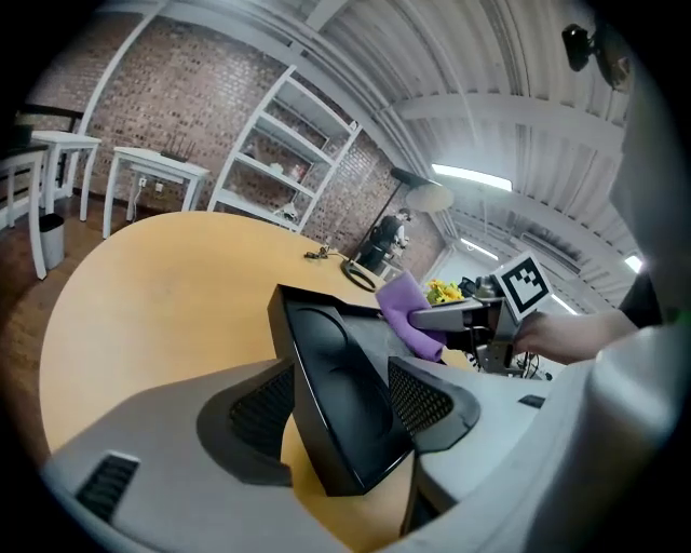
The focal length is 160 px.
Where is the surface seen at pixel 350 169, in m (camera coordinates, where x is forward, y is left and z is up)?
(2.277, -0.084, 1.627)

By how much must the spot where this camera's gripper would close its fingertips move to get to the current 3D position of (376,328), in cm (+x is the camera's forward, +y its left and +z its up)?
(20.5, -5.5, -5.6)

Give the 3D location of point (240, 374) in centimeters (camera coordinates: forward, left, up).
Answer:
(7.2, 5.7, -5.4)

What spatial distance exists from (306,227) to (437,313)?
247.1cm

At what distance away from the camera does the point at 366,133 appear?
2.049 meters

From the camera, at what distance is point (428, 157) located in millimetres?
2460

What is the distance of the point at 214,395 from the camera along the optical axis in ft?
0.161

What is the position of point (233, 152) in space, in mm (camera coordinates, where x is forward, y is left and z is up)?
(1028, 933, 1021)

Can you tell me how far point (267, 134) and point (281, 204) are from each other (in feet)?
2.985

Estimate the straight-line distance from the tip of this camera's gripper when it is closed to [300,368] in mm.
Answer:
62

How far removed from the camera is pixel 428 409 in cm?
6.5

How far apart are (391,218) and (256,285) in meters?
2.676

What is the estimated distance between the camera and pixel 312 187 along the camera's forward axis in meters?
2.136

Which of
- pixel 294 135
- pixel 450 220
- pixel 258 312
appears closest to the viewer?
pixel 258 312

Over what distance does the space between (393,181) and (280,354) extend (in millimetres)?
3344

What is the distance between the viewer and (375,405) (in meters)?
0.148

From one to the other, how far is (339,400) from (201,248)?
340mm

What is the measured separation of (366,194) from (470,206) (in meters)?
2.735

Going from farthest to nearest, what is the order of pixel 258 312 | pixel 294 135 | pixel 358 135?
pixel 358 135, pixel 294 135, pixel 258 312

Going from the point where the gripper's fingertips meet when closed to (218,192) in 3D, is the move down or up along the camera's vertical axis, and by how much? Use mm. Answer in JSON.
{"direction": "up", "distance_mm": 772}

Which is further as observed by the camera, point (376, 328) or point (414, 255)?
point (414, 255)

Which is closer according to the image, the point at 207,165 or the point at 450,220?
the point at 207,165

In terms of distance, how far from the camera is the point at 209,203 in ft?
3.772

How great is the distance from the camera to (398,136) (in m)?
1.979

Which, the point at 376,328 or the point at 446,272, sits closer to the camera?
the point at 376,328

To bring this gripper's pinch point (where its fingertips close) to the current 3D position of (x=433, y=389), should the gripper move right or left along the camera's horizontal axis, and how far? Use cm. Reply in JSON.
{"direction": "right", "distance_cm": 3.5}

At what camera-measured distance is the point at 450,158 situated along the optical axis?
2.193 m
